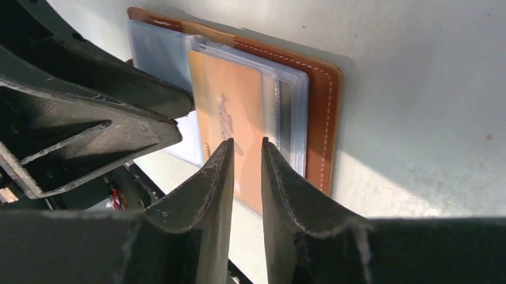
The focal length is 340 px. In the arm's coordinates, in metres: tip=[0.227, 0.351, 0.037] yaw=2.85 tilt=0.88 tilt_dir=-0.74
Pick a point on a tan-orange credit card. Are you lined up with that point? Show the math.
Tan-orange credit card: at (225, 81)
Where the gripper would land if it went straight down: (270, 133)
Gap right in the picture ~ -0.031 m
Gap up in the picture ~ 0.017 m
Picture right, in the arm's axes = (cos(yaw), sin(yaw)) = (cos(2.85), sin(2.85)) = (-0.958, 0.287)
Picture up, in the arm's axes = (-sin(yaw), cos(yaw)) = (-0.287, -0.958)
Move = gap right * picture right + gap up * picture up = -0.031 * (-0.958, 0.287) + 0.017 * (-0.287, -0.958) = (0.025, -0.025) m
Target = tip + move = (0.227, 0.351) + (0.025, -0.025) = (0.252, 0.326) m
Length of the move = sqrt(0.025**2 + (-0.025)**2) = 0.035 m
Lined up (within 0.02 m)? 0.035 >= 0.02, so no
